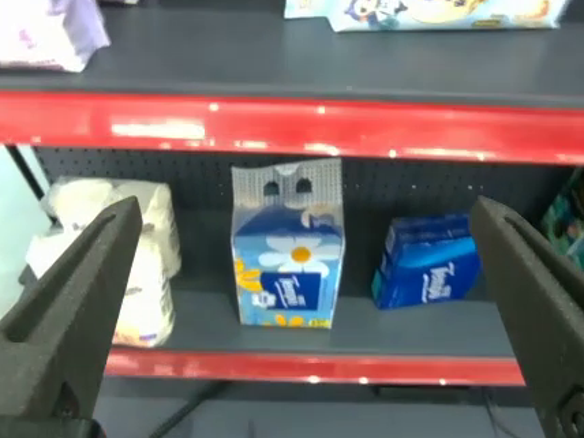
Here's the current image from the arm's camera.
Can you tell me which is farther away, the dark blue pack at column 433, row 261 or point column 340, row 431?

point column 340, row 431

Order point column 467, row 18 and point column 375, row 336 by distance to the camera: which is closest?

point column 467, row 18

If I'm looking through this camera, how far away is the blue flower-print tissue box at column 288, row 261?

54.9cm

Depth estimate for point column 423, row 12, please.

39.6cm

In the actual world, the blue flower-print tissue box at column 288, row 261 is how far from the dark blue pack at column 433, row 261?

20.2cm

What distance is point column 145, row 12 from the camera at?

42.9cm

